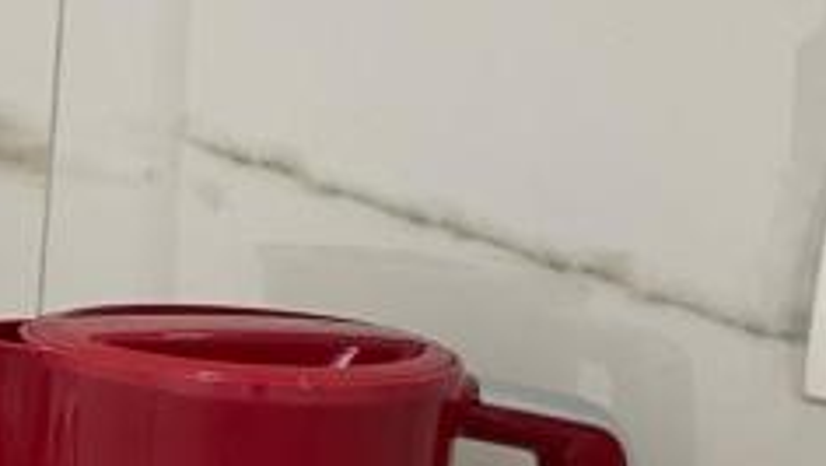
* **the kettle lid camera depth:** 83.0 centimeters
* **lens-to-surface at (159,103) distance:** 96.3 centimeters
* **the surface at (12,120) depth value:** 98.6 centimeters
